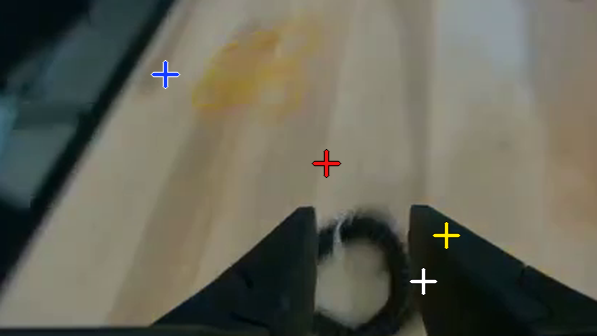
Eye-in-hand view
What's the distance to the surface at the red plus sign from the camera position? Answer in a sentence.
The surface at the red plus sign sits 20.8 centimetres from the camera.
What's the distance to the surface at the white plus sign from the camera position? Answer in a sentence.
The surface at the white plus sign has a depth from the camera of 9.5 centimetres.
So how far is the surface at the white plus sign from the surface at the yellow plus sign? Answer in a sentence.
The vector from the surface at the white plus sign to the surface at the yellow plus sign has a length of 1.3 centimetres.
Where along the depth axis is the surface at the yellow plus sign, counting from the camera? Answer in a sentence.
The image puts the surface at the yellow plus sign at a depth of 8.7 centimetres.
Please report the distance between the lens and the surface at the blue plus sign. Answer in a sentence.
The distance from the camera to the surface at the blue plus sign is 29.6 centimetres.
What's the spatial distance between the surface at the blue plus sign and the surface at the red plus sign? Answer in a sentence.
The surface at the blue plus sign and the surface at the red plus sign sit about 14.1 centimetres from each other.
